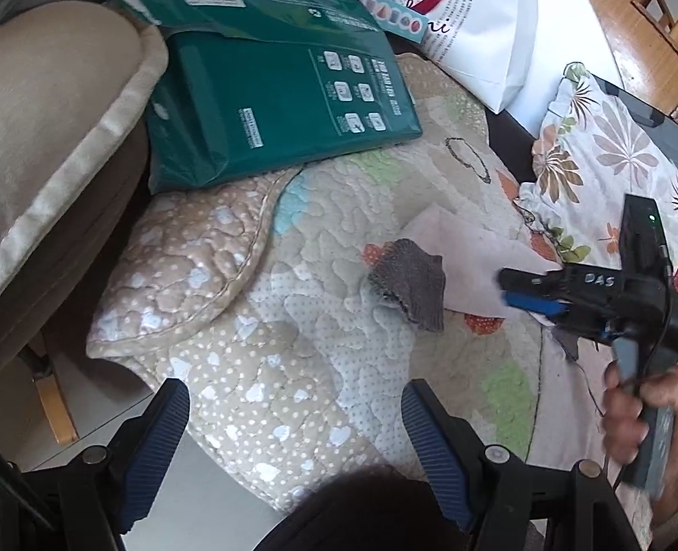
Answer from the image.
farthest of the spot at pixel (97,209) and the spot at pixel (440,39): the spot at pixel (440,39)
dist the spot at pixel (97,209) to the spot at pixel (289,22): 25.0 cm
farther from camera (the spot at pixel (353,28) vs the spot at pixel (289,22)): the spot at pixel (353,28)
the spot at pixel (121,393) z-depth: 34.3 cm
